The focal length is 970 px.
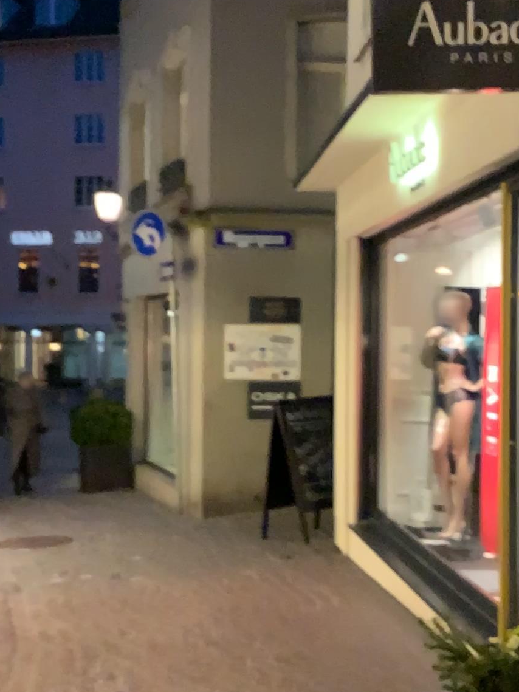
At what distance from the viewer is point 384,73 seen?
10.6 feet

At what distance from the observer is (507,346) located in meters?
4.60

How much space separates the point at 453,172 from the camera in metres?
4.86

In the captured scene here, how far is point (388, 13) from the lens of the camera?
10.6 ft

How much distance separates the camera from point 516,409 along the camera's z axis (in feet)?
14.8

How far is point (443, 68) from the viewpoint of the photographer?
318 centimetres
